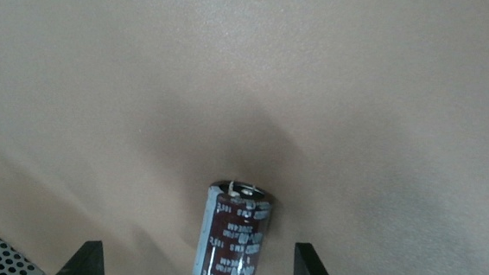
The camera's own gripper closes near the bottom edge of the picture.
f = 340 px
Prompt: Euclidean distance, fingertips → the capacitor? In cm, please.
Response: 3.8 cm.

